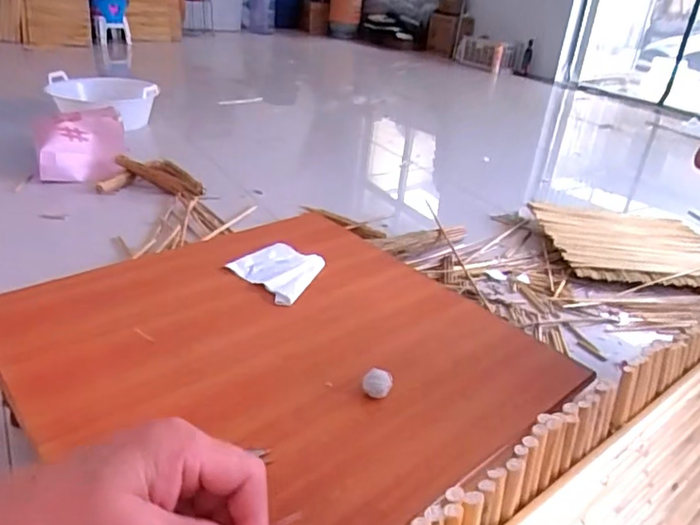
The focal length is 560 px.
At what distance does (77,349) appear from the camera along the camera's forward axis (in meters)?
0.791

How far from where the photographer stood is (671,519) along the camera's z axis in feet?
1.385

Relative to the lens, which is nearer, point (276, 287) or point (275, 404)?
point (275, 404)

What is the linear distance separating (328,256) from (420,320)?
24.9cm

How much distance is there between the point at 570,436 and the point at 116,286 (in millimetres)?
844

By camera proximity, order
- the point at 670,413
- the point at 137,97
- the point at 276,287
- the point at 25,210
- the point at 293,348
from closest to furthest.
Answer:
the point at 670,413
the point at 293,348
the point at 276,287
the point at 25,210
the point at 137,97

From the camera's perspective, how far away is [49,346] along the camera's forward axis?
0.787 meters

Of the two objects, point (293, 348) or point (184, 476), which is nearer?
point (184, 476)

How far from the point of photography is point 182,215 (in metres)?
1.749

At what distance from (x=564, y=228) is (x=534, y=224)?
0.091 metres

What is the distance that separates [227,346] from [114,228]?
1108mm

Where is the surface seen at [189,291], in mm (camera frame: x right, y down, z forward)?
(-271, 48, 947)

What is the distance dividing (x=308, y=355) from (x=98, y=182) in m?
1.322

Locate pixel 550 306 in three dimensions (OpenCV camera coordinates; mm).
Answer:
(512, 113, 1434)

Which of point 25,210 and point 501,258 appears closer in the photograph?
point 501,258

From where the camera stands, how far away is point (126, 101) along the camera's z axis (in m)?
2.346

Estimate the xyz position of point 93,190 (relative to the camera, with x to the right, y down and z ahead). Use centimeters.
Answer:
(-85.1, -23.7, 186.2)

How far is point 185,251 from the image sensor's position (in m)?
1.061

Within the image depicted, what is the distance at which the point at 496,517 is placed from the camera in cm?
23.7

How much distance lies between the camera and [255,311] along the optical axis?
918 mm

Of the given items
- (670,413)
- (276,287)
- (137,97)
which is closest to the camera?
(670,413)

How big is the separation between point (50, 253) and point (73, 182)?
0.270 meters

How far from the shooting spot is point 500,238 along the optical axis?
5.778 feet
